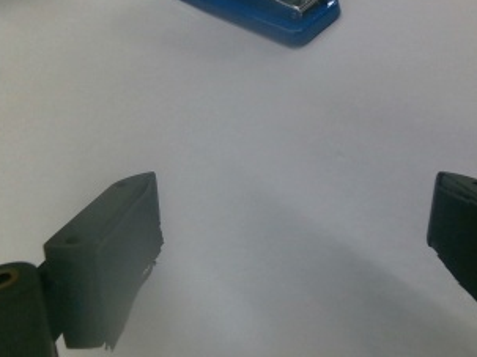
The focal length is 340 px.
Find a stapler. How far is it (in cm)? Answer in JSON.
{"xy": [284, 8], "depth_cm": 21.0}
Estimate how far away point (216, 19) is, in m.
0.242
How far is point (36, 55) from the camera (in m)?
0.248
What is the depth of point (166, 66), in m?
0.221
